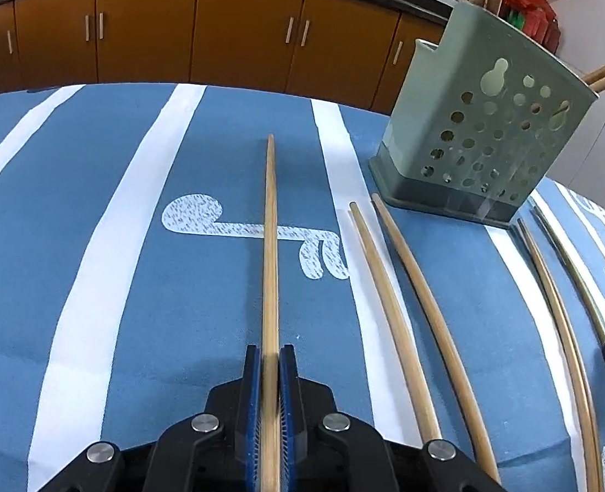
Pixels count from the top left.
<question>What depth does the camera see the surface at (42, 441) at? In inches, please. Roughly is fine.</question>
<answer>3</answer>
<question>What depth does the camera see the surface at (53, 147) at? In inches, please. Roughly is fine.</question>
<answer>7</answer>
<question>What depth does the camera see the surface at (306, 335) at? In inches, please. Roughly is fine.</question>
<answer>5</answer>
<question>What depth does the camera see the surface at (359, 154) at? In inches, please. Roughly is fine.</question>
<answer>10</answer>
